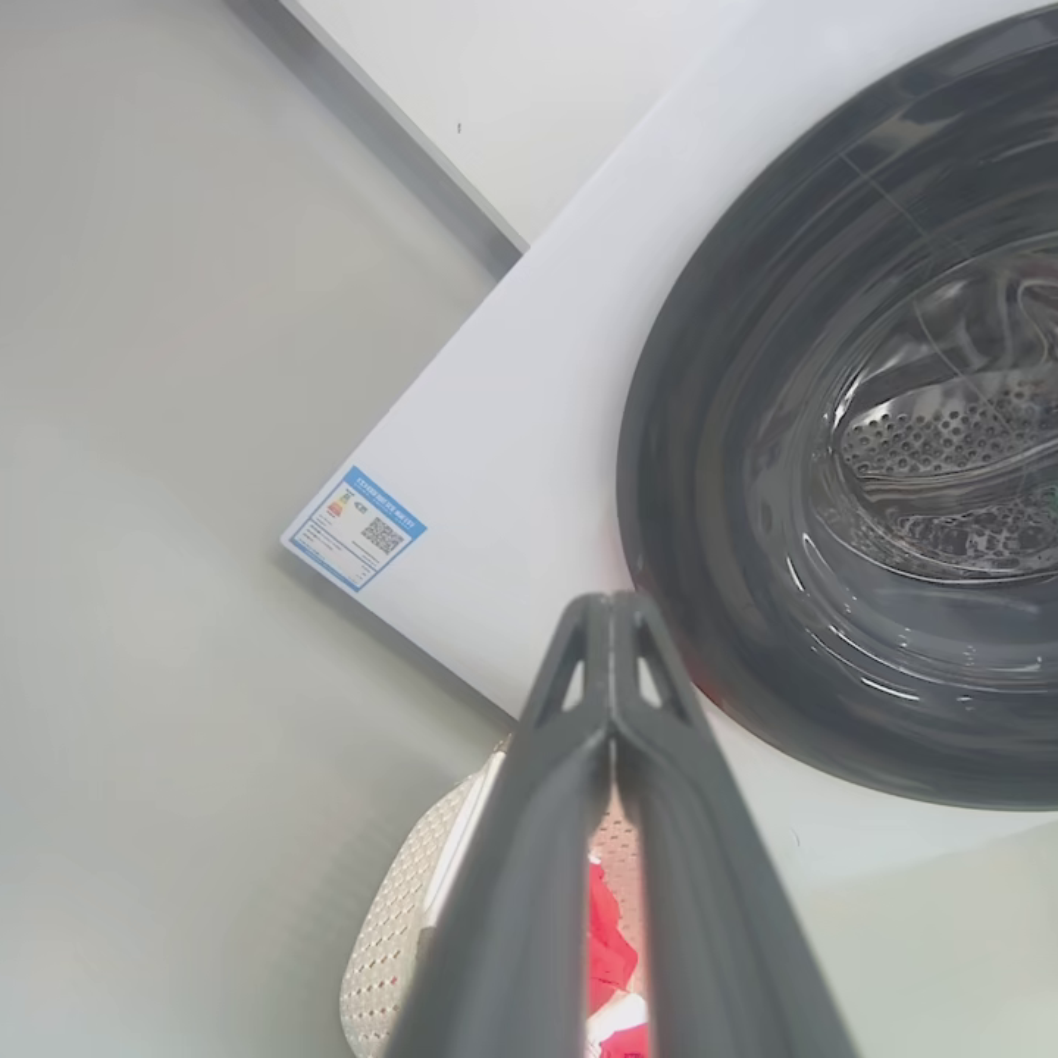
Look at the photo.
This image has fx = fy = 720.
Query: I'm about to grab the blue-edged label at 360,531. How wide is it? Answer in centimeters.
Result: 6.8 cm
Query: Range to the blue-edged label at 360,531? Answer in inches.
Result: 21.5 in
